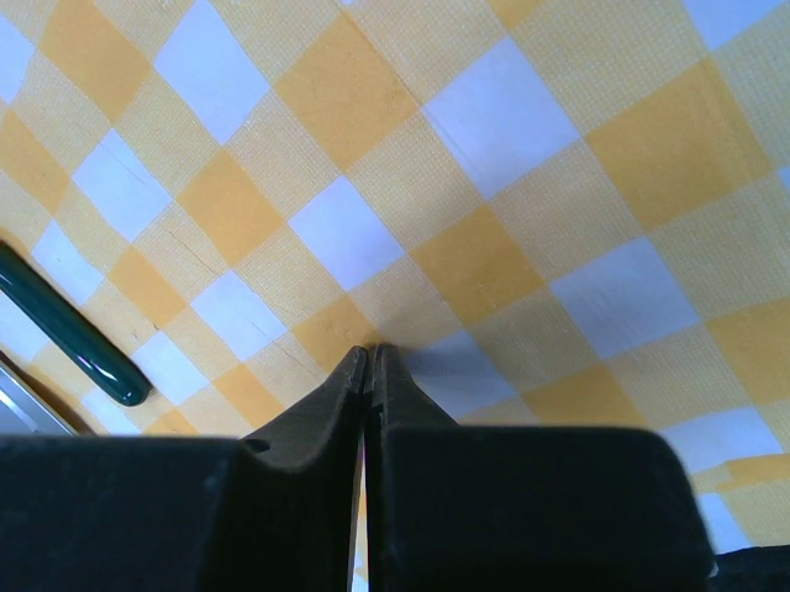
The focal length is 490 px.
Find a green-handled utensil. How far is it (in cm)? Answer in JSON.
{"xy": [58, 320], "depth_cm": 17.8}
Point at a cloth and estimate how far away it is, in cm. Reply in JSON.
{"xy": [531, 194], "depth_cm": 11.0}
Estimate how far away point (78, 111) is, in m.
0.135
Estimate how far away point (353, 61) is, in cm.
10.7
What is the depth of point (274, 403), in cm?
17.1
